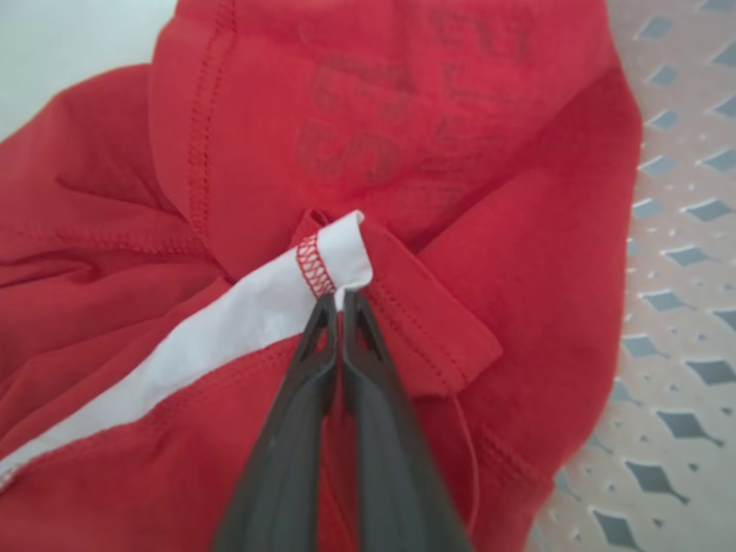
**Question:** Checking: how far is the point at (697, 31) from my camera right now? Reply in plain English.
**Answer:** Measured from the camera, the point at (697, 31) is 9.2 centimeters away.

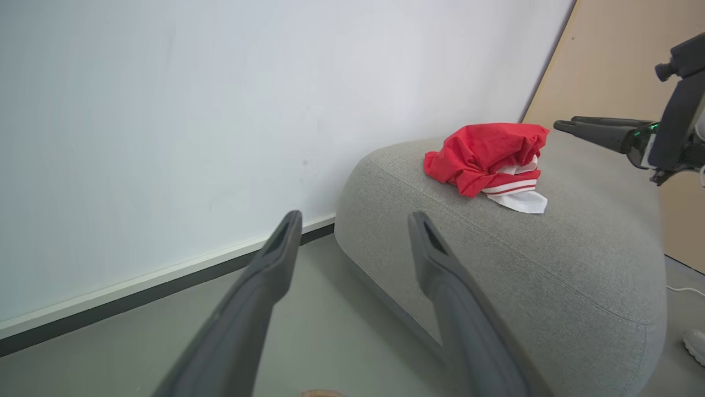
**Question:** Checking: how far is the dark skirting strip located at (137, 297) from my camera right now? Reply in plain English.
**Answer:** Measured from the camera, the dark skirting strip located at (137, 297) is 50.5 centimeters away.

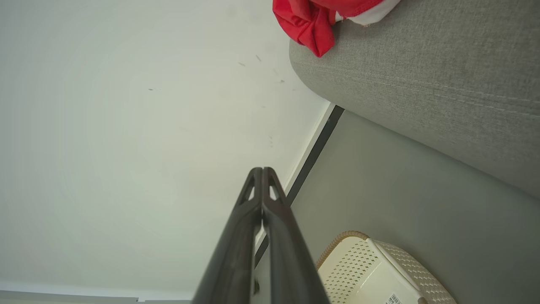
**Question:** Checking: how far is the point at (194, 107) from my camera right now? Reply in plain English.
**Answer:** Measured from the camera, the point at (194, 107) is 59.6 centimeters away.

